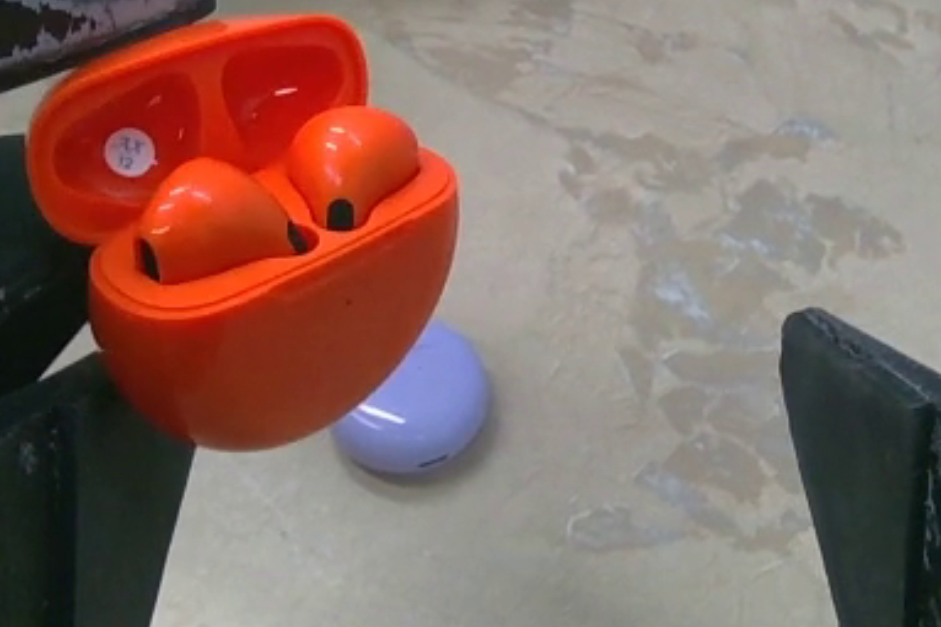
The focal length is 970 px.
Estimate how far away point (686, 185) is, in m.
0.365
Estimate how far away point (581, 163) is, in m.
0.370
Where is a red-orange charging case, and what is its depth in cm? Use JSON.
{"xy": [246, 357], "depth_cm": 10.7}
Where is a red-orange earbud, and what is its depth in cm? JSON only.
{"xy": [355, 153], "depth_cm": 11.9}
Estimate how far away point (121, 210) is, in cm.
11.0
